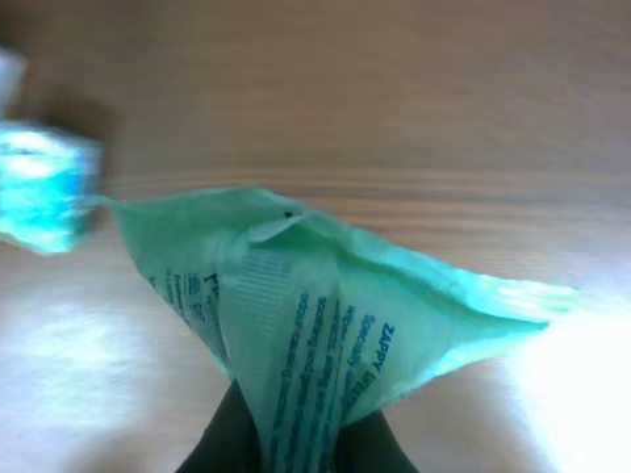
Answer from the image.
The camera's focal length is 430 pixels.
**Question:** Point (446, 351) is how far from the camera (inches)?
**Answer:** 3.1 inches.

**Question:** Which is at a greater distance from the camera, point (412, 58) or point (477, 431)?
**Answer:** Point (477, 431).

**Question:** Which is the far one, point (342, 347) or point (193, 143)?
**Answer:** Point (193, 143).

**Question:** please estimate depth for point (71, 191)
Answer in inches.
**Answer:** 10.3 inches.

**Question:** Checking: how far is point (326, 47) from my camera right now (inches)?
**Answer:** 9.4 inches.

